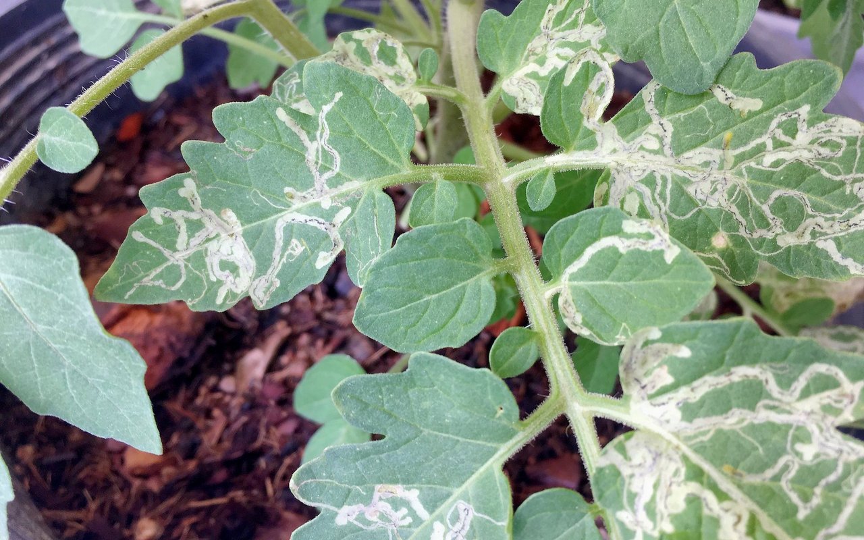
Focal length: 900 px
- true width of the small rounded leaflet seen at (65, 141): 0.013 m
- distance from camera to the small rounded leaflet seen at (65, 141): 0.169 m
